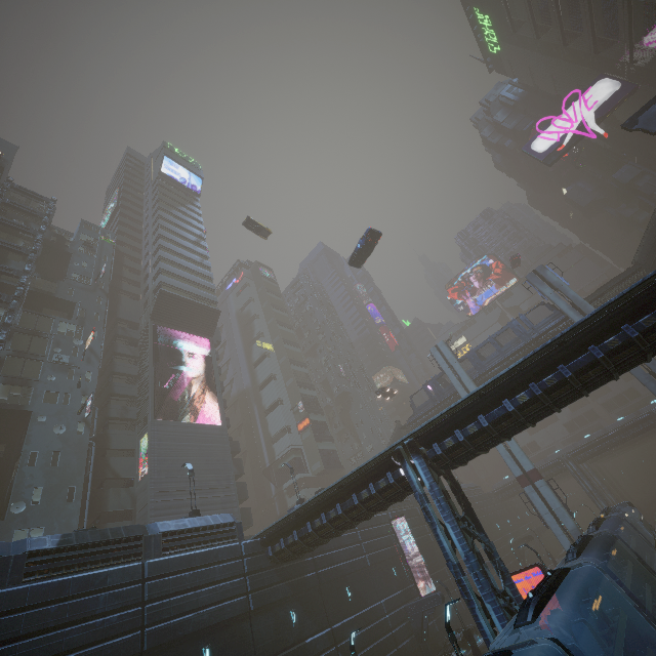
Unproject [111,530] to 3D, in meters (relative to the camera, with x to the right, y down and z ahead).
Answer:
(-11.88, 11.09, 17.97)

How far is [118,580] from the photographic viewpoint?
16.1 meters

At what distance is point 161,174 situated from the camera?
66562mm

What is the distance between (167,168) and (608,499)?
105 metres

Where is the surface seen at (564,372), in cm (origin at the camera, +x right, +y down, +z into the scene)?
(988, 186, 1371)

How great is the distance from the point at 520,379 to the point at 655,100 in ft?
90.3

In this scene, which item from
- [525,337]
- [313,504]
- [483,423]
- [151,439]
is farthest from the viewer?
[525,337]

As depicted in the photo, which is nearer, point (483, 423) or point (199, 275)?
point (483, 423)

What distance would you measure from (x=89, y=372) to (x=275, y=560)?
91.5ft

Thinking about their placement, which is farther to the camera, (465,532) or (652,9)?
(652,9)

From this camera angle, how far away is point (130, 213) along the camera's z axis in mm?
61469

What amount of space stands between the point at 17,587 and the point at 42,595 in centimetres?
100

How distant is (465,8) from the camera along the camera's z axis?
6544 centimetres

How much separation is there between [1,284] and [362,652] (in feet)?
156

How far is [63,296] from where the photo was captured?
38.7 metres

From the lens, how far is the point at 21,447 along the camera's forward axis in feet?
92.2

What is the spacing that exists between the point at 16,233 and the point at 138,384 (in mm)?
23872

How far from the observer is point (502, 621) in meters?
12.9

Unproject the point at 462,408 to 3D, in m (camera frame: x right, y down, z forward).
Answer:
(6.57, 3.92, 15.98)

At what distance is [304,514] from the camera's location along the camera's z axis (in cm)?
2045

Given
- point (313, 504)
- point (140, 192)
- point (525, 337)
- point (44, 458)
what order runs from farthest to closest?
1. point (140, 192)
2. point (525, 337)
3. point (44, 458)
4. point (313, 504)

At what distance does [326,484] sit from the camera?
58562 mm

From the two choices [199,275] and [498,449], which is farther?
[199,275]
